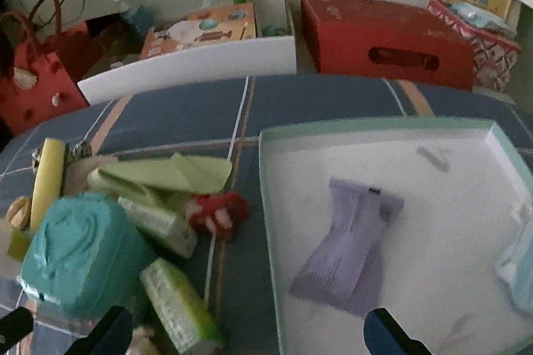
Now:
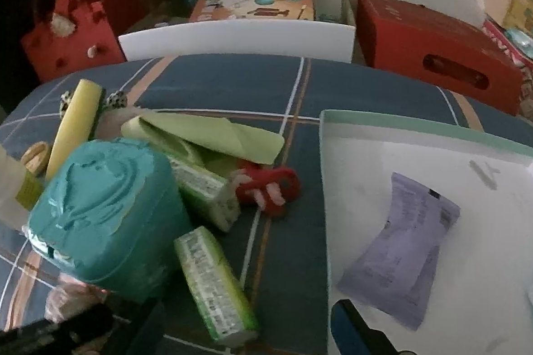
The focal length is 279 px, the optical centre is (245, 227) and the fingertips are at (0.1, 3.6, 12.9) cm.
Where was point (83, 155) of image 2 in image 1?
[55, 214]
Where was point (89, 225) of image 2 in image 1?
[68, 271]
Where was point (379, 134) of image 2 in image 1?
[320, 142]
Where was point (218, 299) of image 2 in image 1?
[179, 317]
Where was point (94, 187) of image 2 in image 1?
[67, 240]
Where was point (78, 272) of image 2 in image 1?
[66, 311]
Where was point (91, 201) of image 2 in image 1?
[66, 252]
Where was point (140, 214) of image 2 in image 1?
[106, 257]
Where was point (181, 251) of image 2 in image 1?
[145, 281]
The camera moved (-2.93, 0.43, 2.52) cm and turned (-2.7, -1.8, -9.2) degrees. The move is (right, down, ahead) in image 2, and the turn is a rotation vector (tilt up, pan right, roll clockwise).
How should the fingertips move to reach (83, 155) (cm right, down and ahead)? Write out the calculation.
In image 1: (55, 214)
Lens distortion: too large to triangulate
Depth ≈ 14.4 cm
Right of the camera ≈ -9.8 cm
Down from the camera ≈ -4.3 cm
From the fingertips = (right, down, depth) - fingertips = (-9.8, -4.3, 14.4) - (0.1, 3.6, 12.9) = (-9.9, -7.9, 1.5) cm
Between the fingers? no
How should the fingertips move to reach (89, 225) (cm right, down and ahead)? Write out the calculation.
In image 1: (68, 271)
Lens distortion: too large to triangulate
Depth ≈ 12.2 cm
Right of the camera ≈ -7.7 cm
Down from the camera ≈ -0.1 cm
From the fingertips = (right, down, depth) - fingertips = (-7.7, -0.1, 12.2) - (0.1, 3.6, 12.9) = (-7.8, -3.7, -0.7) cm
Between the fingers? no
